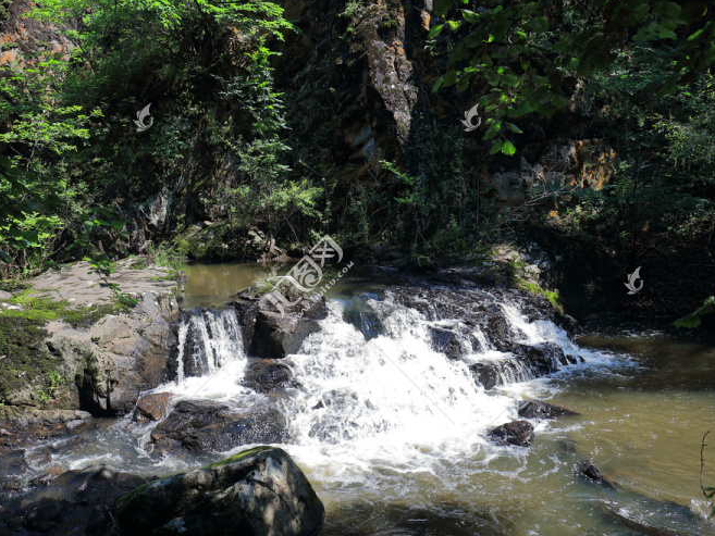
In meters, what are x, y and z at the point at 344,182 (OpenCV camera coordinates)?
(-0.51, -2.92, 15.57)

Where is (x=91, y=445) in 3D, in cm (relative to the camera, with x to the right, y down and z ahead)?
(-368, 246, 585)

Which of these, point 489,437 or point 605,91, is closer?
point 489,437

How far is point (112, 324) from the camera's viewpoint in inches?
285

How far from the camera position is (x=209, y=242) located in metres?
14.9

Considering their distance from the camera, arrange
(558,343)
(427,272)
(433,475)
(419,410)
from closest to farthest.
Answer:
(433,475) → (419,410) → (558,343) → (427,272)

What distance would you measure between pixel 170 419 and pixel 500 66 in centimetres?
631

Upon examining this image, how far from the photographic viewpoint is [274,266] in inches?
554

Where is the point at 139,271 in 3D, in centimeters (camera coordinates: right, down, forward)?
(-499, 8, 988)

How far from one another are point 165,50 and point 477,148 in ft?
35.2

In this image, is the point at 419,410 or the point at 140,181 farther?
the point at 140,181

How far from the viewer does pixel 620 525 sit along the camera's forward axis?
16.1 ft

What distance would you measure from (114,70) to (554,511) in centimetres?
1601

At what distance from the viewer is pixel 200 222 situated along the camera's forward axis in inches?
605

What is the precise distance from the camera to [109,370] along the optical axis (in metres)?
6.79

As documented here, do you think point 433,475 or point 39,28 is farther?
point 39,28

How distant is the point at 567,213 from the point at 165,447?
12498 mm

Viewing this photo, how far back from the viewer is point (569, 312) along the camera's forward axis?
12.1 m

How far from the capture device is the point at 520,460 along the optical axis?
6.21m

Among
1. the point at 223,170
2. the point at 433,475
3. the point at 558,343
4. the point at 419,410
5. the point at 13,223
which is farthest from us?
the point at 223,170

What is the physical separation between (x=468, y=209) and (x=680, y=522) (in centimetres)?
1063

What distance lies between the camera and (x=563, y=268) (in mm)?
12771

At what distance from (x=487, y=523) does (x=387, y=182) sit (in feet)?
38.4
